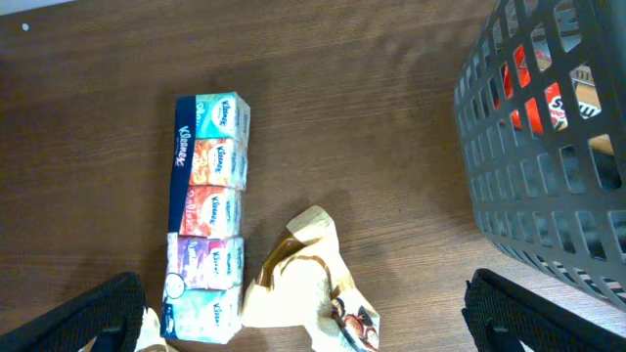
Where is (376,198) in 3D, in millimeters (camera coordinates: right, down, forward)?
(75, 27, 385)

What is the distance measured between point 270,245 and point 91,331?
0.33 m

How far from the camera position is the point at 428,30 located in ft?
1.34

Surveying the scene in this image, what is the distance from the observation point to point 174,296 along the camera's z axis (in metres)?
0.33

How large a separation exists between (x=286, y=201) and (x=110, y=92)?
29.4cm

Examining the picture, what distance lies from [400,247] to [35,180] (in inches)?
19.41

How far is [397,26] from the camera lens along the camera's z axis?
0.41 metres

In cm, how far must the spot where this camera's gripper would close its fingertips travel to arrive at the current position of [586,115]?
15.6

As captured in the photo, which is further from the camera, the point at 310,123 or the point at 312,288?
the point at 310,123

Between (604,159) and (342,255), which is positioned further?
(342,255)

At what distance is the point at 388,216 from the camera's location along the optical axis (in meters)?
0.38

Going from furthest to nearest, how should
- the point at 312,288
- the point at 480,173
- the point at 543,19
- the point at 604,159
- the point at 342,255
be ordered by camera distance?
1. the point at 342,255
2. the point at 312,288
3. the point at 480,173
4. the point at 543,19
5. the point at 604,159

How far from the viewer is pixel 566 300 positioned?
350 mm

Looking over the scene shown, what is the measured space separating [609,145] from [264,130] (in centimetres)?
33.5

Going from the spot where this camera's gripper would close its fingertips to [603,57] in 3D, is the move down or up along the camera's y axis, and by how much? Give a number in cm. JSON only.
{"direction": "up", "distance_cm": 7.8}

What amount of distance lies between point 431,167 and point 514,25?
0.20 metres

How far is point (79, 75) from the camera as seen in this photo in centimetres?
44.7

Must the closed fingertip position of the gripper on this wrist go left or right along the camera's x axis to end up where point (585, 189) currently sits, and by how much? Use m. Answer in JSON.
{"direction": "right", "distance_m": 0.137}

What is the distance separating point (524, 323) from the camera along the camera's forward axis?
6.4 centimetres

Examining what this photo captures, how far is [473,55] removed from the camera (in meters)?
0.28

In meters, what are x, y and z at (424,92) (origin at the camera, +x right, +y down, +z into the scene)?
(0.138, -0.106, 0.398)

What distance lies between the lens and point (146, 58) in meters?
0.44

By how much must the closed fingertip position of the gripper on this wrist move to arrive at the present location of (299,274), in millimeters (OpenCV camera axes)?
(-14, 69, 240)

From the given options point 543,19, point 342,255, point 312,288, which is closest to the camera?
point 543,19

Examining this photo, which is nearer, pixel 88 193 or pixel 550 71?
pixel 550 71

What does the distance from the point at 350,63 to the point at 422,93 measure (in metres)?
0.10

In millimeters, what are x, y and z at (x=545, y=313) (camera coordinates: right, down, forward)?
(48, 28, 65)
